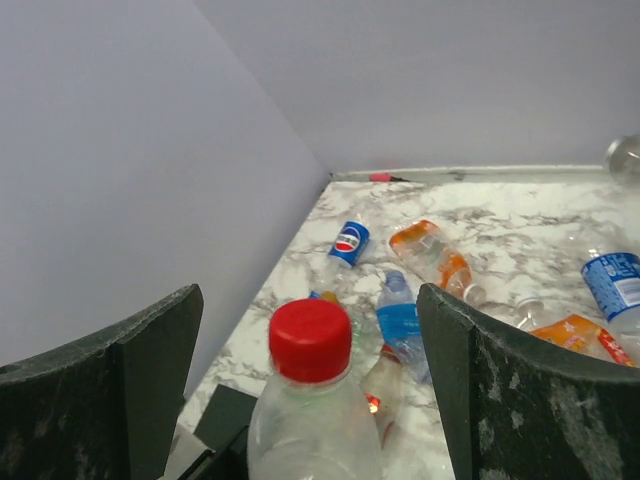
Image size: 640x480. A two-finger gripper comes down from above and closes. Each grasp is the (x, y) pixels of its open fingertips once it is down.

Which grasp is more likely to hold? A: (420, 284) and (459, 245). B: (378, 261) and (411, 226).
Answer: A

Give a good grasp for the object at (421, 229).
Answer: [[415, 281], [460, 246]]

